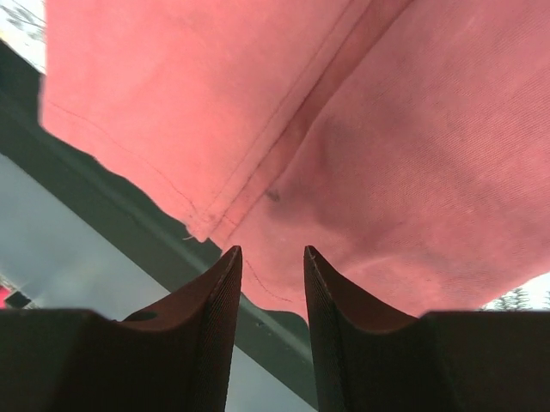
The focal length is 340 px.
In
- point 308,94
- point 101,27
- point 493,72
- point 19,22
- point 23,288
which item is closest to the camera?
point 493,72

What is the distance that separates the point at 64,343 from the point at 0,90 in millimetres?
292

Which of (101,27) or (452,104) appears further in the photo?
(101,27)

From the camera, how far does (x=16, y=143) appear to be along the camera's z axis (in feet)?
0.90

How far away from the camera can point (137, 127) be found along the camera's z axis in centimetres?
19.7

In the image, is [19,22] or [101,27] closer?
[101,27]

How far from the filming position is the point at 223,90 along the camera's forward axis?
0.16 meters

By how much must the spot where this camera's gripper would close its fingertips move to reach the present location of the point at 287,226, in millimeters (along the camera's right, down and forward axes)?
(8, -10, 37)

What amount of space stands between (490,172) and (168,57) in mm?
147

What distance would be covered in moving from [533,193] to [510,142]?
0.02 m

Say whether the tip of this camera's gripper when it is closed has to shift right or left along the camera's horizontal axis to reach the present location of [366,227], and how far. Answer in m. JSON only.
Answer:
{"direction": "right", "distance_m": 0.045}

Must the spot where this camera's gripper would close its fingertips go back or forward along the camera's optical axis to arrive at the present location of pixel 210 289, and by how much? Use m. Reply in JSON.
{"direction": "back", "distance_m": 0.056}

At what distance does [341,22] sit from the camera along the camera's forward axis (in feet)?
0.39

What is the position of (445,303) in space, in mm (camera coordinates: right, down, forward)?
(85, 47, 168)

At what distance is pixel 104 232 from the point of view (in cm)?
29.2

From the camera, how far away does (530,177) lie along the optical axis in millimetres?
118

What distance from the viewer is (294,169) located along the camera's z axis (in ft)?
0.53

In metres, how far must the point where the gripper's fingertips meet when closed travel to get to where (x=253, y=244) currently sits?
0.06

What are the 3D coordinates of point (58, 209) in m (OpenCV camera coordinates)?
(-0.202, -0.001, 0.311)

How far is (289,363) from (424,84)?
236 millimetres

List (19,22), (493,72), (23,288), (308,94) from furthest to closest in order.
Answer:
(23,288)
(19,22)
(308,94)
(493,72)

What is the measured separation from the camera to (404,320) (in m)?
0.07

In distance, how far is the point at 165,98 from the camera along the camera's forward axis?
0.17m

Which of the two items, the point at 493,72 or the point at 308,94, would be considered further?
the point at 308,94

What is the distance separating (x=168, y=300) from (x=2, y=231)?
0.47 m

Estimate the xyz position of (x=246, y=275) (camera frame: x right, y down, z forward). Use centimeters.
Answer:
(-1.9, 4.3, 21.7)

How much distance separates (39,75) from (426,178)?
235mm
